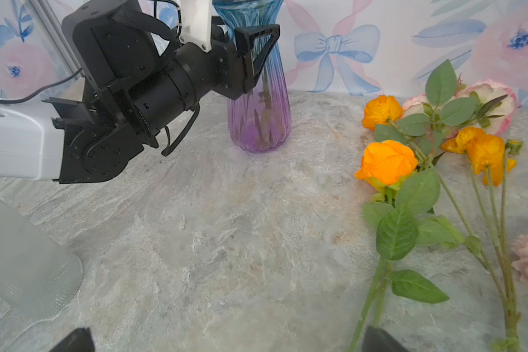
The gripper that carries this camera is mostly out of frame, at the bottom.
how much distance between gripper fingers and the orange-rose spray located at 388,163
Measure in cm.
34.1 centimeters

